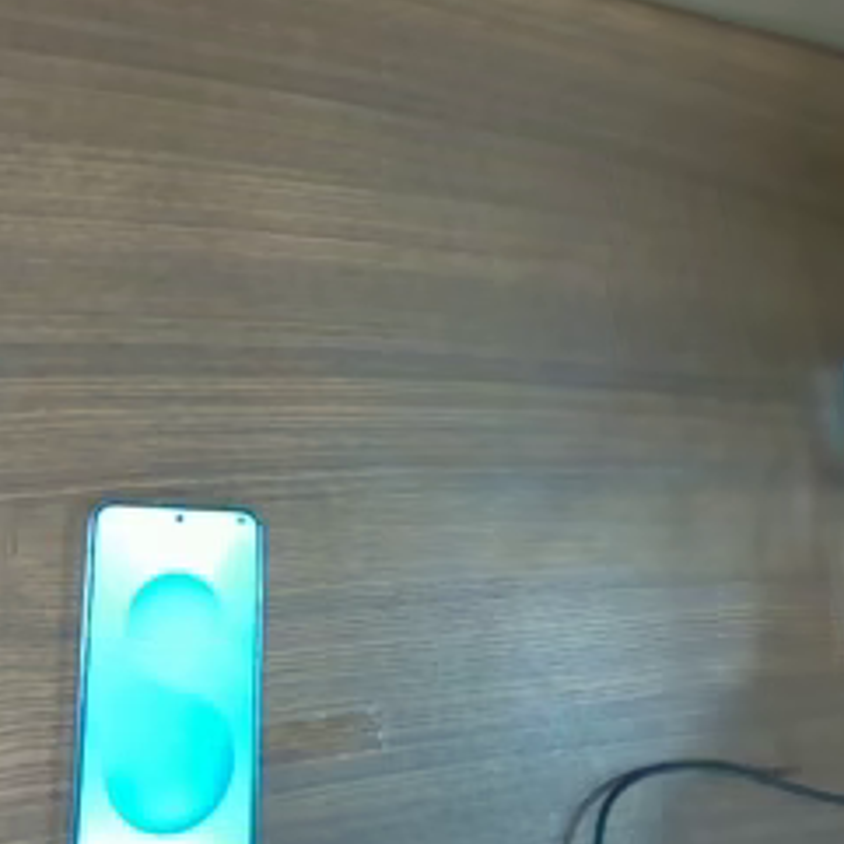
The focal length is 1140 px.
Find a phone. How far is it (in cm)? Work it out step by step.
Location: (176, 558)
Endpoints: (77, 708), (255, 711)
Apparent size = sqrt((255 - 77)^2 + (711 - 708)^2) = 178 px
Actual size ≈ 6.8 cm
Distance from the camera = focal length * actual size / apparent size = 1140 * 6.8 / 178 = 43.6 cm
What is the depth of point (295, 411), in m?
0.49
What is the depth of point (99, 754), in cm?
41.2
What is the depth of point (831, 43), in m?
0.76
